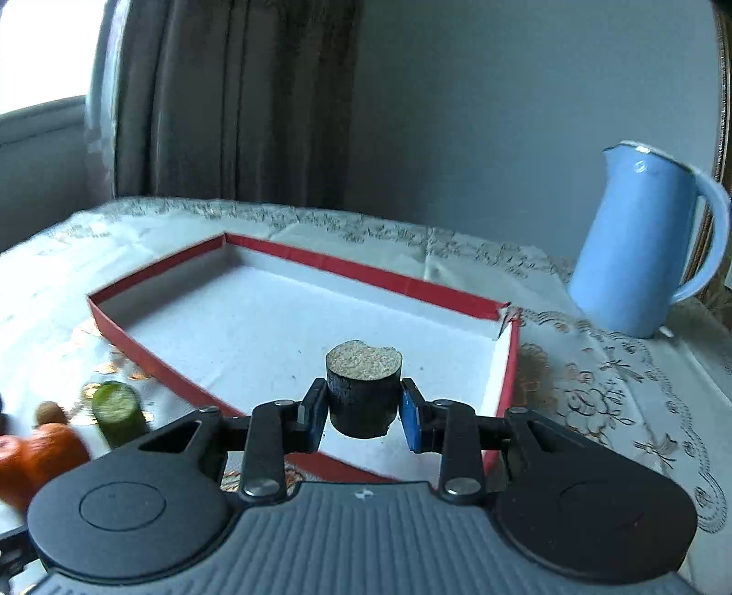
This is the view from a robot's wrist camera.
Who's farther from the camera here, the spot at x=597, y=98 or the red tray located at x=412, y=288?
spot at x=597, y=98
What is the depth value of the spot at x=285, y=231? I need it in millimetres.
465
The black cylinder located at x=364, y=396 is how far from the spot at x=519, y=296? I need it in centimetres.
32.2
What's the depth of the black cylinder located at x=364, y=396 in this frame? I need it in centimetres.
11.5
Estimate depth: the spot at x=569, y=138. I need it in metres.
0.793
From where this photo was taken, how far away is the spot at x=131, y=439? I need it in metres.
0.145
